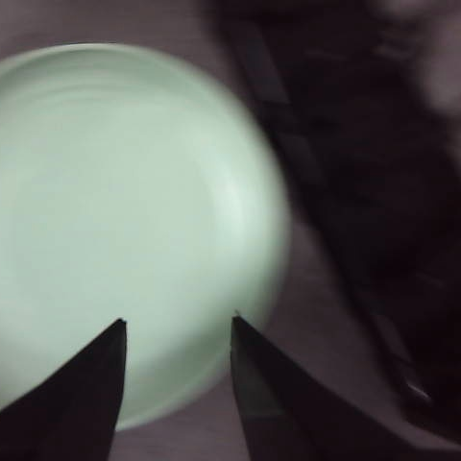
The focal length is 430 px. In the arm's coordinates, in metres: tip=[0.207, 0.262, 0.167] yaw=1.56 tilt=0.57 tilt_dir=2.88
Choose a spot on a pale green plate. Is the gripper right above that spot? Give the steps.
Pale green plate: at (85, 186)
Going straight down, the gripper lands at: (139, 318)
Offset right in the image: about -0.035 m
Offset up in the image: about 0.078 m
Image right, in the arm's axes = (cos(yaw), sin(yaw)) = (cos(1.56), sin(1.56)) = (0.011, 1.000)
Image up, in the arm's axes = (-sin(yaw), cos(yaw)) = (-1.000, 0.011)
Move = offset right * image right + offset up * image up = -0.035 * (0.011, 1.000) + 0.078 * (-1.000, 0.011) = (-0.078, -0.034) m
Target = tip + move = (0.207, 0.262) + (-0.078, -0.034) = (0.129, 0.228) m
Distance to move = sqrt((-0.078)^2 + (-0.034)^2) = 0.085 m
Lined up (within 0.02 m)? 0.085 >= 0.02, so no
